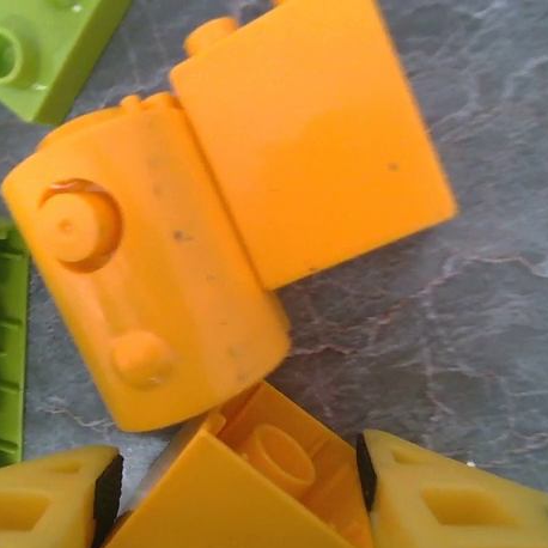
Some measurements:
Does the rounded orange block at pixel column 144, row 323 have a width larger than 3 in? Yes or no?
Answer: No
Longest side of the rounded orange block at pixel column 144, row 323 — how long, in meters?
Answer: It comes to about 0.047 m.
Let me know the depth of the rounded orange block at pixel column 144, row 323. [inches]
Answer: Looks like 2.6 in.
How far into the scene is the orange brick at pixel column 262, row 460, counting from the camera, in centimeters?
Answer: Maybe 7.8 cm.
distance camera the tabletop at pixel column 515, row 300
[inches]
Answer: I'd say 3.2 in.
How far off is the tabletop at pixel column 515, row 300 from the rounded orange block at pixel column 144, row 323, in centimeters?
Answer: ~6.5 cm
